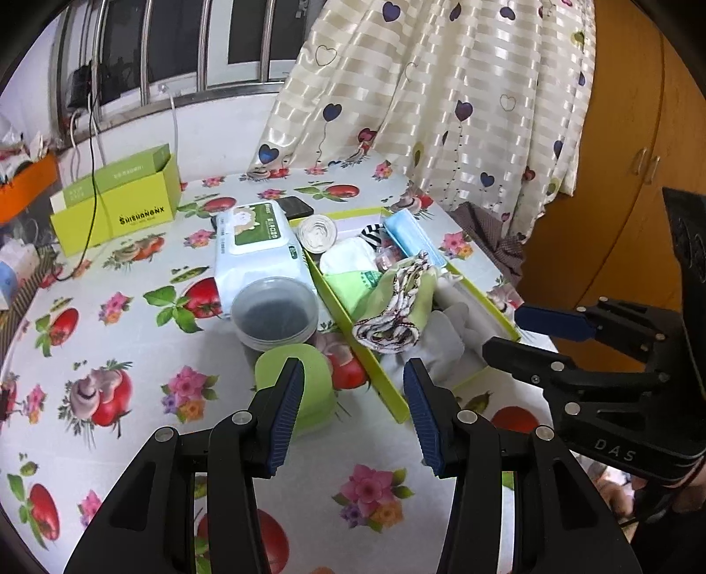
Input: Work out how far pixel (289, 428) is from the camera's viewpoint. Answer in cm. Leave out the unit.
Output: 9.0
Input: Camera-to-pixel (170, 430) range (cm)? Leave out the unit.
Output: 6.5
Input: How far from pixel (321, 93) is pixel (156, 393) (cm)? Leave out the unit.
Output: 58.2
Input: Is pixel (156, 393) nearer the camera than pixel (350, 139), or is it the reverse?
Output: pixel (156, 393)
